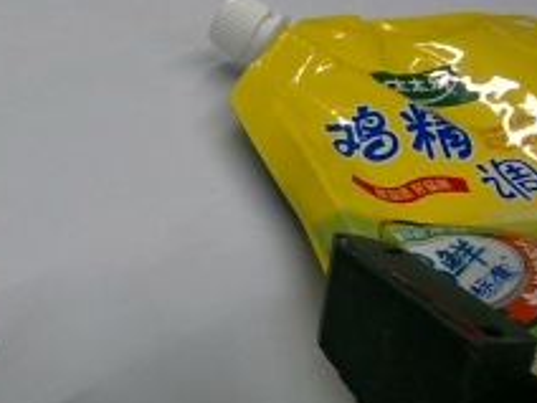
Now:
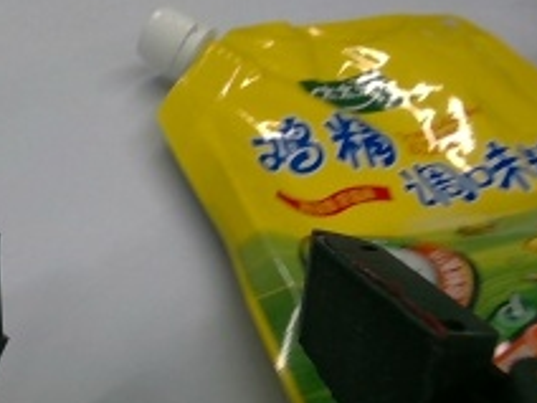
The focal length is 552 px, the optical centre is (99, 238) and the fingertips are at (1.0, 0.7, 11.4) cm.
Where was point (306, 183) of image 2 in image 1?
[381, 170]
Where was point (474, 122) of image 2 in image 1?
out of view
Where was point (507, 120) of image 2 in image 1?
out of view
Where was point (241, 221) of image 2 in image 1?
[318, 201]
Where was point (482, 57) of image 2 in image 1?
out of view
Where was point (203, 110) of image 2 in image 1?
[277, 94]
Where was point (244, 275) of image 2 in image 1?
[322, 252]
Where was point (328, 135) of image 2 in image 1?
[402, 125]
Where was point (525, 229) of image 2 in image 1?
out of view
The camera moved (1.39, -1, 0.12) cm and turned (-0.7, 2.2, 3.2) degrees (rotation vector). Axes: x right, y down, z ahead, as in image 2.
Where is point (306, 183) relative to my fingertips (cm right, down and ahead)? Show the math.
Same point in image 1: (381, 170)
Lens distortion: small
With the camera's turn undone = (381, 170) rotated by (0.7, -2.2, -3.2) degrees = (351, 150)
Shift in x = 351 − 306 = 45 px
Pixels from centre = 351 − 99 = 252 px
Depth = (focal length × move right − pixels from centre × move ahead) / shift = (552 × 1.39 − 252 × 0.12) / 45 = (767.28 − 30.24) / 45 = 737.04 / 45 = 16.4 cm
Right of the camera = (x − centre x) × depth / focal length = (306 − 99) × 16.4 / 552 = 6.1 cm
Down from the camera = (y − centre y) × depth / focal length = (183 − 238) × 16.4 / 552 = -1.6 cm
Offset = (right, down, depth) − fingertips = (6.1, -1.6, 16.4) − (1.0, 0.7, 11.4) = (5.1, -2.3, 5.0) cm
Between the fingers? no
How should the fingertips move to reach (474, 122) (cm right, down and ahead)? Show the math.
Same point in image 1: out of view, so can't triangulate
Depth ≈ 17.6 cm
Right of the camera = (x − centre x) × depth / focal length = (474 − 99) × 17.6 / 552 = 12.0 cm
Down from the camera = (y − centre y) × depth / focal length = (122 − 238) × 17.6 / 552 = -3.7 cm
Offset = (right, down, depth) − fingertips = (12.0, -3.7, 17.6) − (1.0, 0.7, 11.4) = (11.0, -4.4, 6.2) cm
Between the fingers? no
